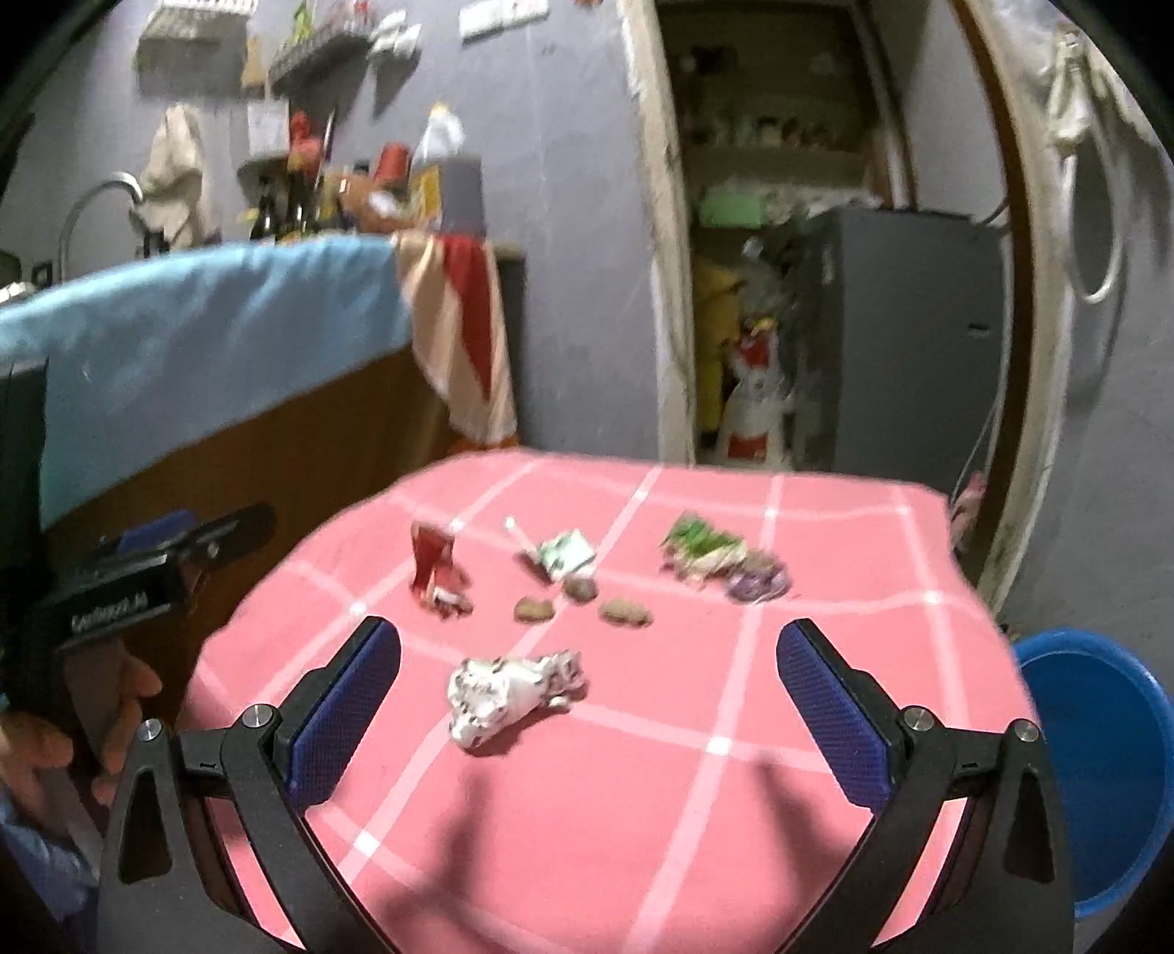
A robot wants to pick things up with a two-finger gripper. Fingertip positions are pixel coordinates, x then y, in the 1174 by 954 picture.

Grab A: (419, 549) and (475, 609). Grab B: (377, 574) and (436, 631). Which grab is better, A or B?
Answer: A

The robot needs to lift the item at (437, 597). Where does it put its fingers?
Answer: [[400, 589], [477, 541]]

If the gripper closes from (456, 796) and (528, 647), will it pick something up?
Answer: Yes

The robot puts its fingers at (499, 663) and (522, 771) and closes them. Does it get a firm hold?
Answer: Yes

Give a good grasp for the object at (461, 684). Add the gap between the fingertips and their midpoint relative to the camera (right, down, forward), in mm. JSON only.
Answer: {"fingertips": [[457, 771], [580, 649]], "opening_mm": 81, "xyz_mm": [-25, 92, 173]}

